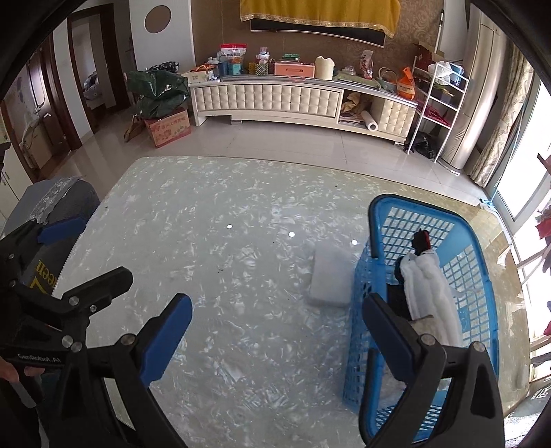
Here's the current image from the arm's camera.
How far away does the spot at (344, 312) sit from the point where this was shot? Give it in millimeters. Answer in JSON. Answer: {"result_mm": 265}
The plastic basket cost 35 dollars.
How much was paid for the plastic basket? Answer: 35 dollars.
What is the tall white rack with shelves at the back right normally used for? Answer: Storing or displaying items.
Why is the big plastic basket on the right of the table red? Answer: It's actually blue, not red.
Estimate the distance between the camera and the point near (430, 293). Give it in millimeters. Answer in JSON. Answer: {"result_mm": 175}
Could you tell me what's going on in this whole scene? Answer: A pair of black gripper arms reaches over a pale, speckled tabletop that holds a basket with clothes or fabric inside and a small folded white piece beside it. Behind the table, a long low cabinet with a cushioned-looking front carries assorted household items, next to a shelf rack. Doorways, curtains and a tiled floor suggest this is a room in a home.
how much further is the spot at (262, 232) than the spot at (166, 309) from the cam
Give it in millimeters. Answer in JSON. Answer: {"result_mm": 260}
